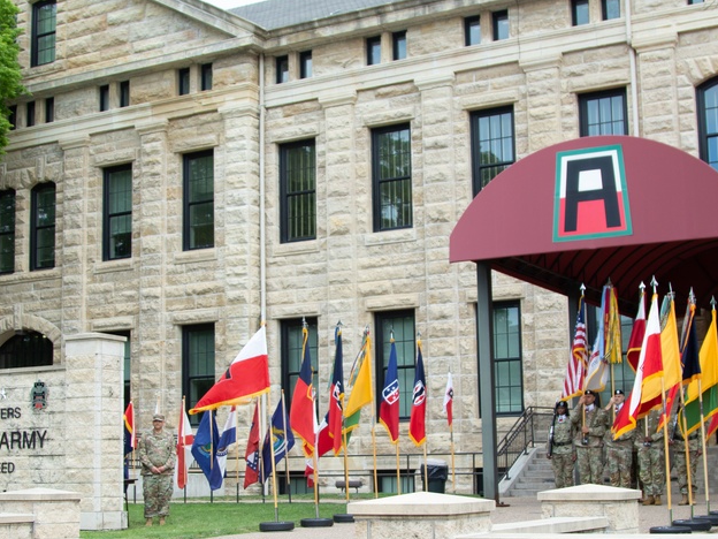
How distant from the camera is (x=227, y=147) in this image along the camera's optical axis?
3039 centimetres

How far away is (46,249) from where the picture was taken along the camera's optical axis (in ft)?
110

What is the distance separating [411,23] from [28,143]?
1193 cm

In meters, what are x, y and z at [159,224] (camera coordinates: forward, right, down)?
(31.04, -5.16, -1.17)

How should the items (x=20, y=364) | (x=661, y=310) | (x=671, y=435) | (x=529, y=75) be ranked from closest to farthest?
(x=661, y=310), (x=671, y=435), (x=529, y=75), (x=20, y=364)

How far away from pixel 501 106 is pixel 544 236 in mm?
9272

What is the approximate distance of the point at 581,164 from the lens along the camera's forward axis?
19.0 metres

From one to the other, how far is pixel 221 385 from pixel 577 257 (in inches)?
272

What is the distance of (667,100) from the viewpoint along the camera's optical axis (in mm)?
25866

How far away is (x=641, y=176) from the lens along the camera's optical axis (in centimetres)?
1851

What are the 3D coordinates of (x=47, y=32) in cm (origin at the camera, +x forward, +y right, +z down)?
(3411, -883, -670)

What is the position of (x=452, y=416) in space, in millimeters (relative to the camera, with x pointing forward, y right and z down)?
(26721, 2085, 3264)

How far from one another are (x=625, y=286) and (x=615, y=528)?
1284 centimetres

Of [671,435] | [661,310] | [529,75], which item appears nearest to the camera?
[661,310]

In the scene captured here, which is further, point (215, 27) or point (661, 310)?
point (215, 27)

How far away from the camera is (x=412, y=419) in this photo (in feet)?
73.7

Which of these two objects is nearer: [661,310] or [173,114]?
[661,310]

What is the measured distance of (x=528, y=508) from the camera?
19.9 metres

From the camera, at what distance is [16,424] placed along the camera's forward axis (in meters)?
20.3

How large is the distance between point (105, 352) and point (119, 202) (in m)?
13.5

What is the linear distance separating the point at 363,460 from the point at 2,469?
391 inches

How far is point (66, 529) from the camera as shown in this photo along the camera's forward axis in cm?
1606

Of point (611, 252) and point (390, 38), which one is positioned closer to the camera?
point (611, 252)
